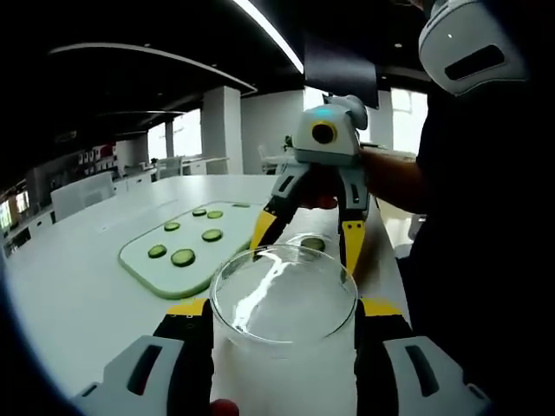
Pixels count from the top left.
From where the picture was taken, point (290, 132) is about 463 centimetres away.
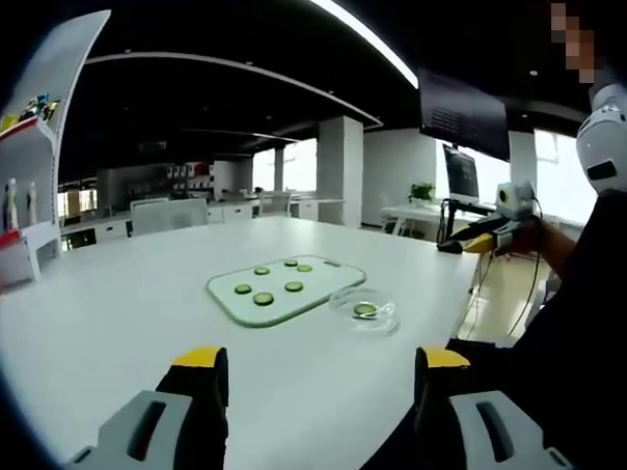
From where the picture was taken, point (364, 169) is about 533 centimetres away.
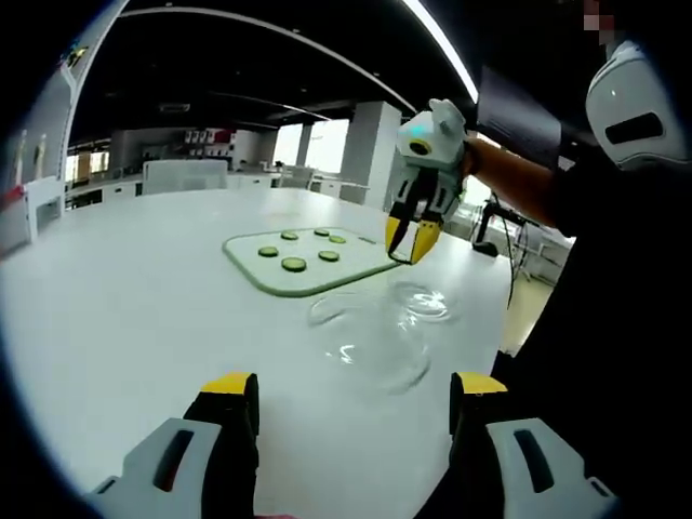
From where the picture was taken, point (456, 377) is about 10 centimetres away.
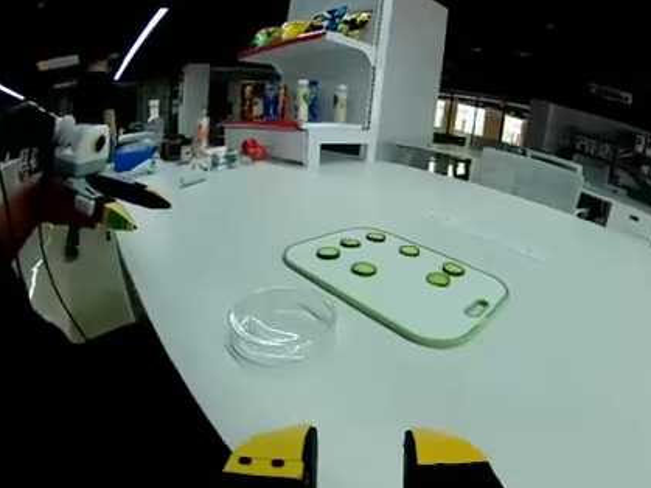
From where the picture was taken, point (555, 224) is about 75 centimetres away.
